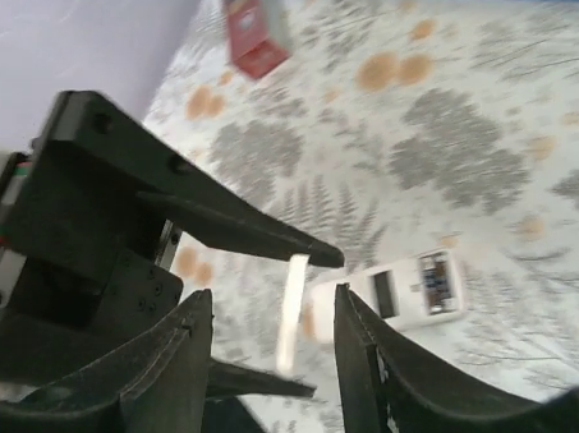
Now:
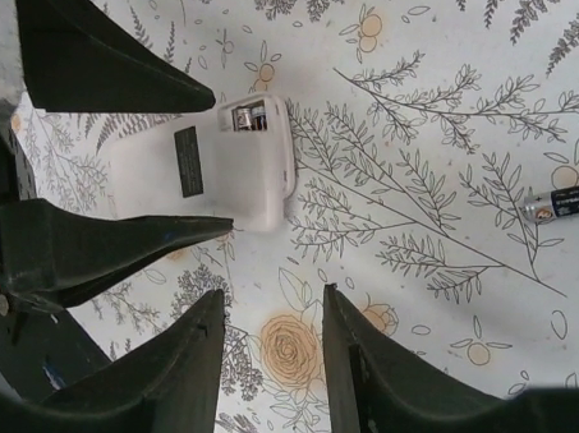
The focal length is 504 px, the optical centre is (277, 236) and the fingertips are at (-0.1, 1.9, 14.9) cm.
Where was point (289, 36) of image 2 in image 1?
[468, 221]
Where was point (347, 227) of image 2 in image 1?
[502, 355]
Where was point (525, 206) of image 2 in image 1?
out of view
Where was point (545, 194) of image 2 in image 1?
out of view
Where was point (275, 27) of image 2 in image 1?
[458, 214]
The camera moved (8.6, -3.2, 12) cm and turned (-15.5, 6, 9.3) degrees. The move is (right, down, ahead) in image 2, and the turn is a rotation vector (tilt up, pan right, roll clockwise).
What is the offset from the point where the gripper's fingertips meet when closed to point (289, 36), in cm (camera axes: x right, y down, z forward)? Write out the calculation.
Same point in image 1: (468, 221)
Lens distortion: small
Without the rotation = (468, 221) rotated by (15.5, -6, -9.3) degrees = (402, 56)
Parallax in x = 402 − 289 = 113 px
Pixels from centre = 402 − 277 = 125 px
Depth = (focal length × move right − pixels from centre × move ahead) ÷ parallax = (504 × 8.6 − 125 × 12) ÷ 113 = (4334.4 − 1500) ÷ 113 = 2834.4 ÷ 113 = 25.1 cm
Right of the camera = (x − centre x) × depth ÷ focal length = (289 − 277) × 25.1 ÷ 504 = 0.6 cm
Down from the camera = (y − centre y) × depth ÷ focal length = (36 − 236) × 25.1 ÷ 504 = -10.0 cm
Offset = (right, down, depth) − fingertips = (0.6, -10.0, 25.1) − (-0.1, 1.9, 14.9) = (0.7, -11.9, 10.2) cm
Would closing now pinch that exact spot? no
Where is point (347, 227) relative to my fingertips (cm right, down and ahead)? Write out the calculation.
Same point in image 1: (502, 355)
Lens distortion: small
Without the rotation = (502, 355) rotated by (15.5, -6, -9.3) degrees = (443, 184)
Parallax in x = 443 − 347 = 96 px
Pixels from centre = 443 − 277 = 166 px
Depth = (focal length × move right − pixels from centre × move ahead) ÷ parallax = (504 × 8.6 − 166 × 12) ÷ 96 = (4334.4 − 1992) ÷ 96 = 2342.4 ÷ 96 = 24.4 cm
Right of the camera = (x − centre x) × depth ÷ focal length = (347 − 277) × 24.4 ÷ 504 = 3.4 cm
Down from the camera = (y − centre y) × depth ÷ focal length = (227 − 236) × 24.4 ÷ 504 = -0.4 cm
Offset = (right, down, depth) − fingertips = (3.4, -0.4, 24.4) − (-0.1, 1.9, 14.9) = (3.5, -2.3, 9.5) cm
Would closing now pinch that exact spot? no
